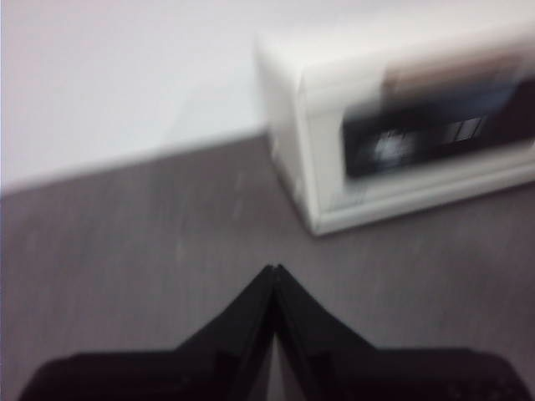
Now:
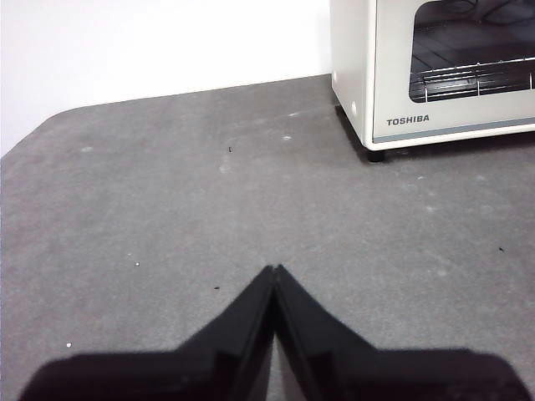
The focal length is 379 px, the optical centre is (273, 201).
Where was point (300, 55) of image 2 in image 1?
[236, 116]
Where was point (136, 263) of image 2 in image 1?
hidden
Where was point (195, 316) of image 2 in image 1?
out of view
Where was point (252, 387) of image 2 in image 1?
on the gripper
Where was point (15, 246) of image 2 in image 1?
out of view
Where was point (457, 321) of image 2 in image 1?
out of view
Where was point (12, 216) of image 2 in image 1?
out of view
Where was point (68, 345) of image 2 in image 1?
out of view
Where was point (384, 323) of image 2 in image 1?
out of view
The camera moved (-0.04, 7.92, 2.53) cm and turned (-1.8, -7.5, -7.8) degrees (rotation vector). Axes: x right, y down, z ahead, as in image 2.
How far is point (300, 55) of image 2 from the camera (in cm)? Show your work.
Same point in image 1: (236, 116)
Lens distortion: small
Corrected for the turn = (236, 116) rotated by (1.8, 7.5, 7.8) degrees = (298, 103)
Disparity in y = 103 - 55 = 48 px
Pixels from centre = 103 - 201 = -98 px
Depth = (focal length * move down - pixels from centre * move ahead) / disparity = (379 * 7.92 - (-98) * 2.53) / 48 = (3001.68 - (-247.94)) / 48 = 3249.62 / 48 = 67.7 cm
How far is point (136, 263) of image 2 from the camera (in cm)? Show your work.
Same point in image 1: hidden, so can't triangulate
Depth by eye: about 32.0 cm
